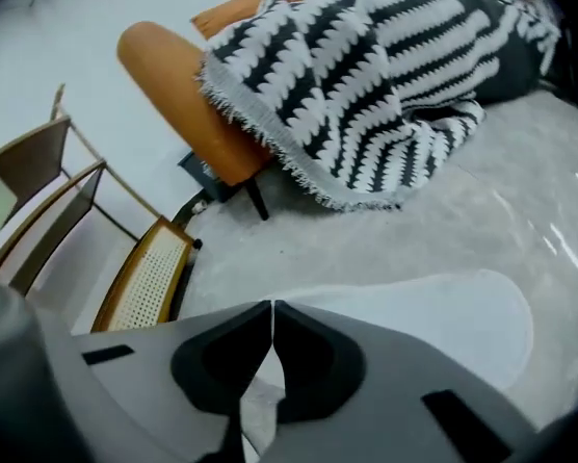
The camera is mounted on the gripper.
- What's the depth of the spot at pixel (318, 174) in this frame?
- about 0.245 m
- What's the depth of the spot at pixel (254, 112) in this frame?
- about 0.180 m
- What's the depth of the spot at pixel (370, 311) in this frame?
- about 0.173 m
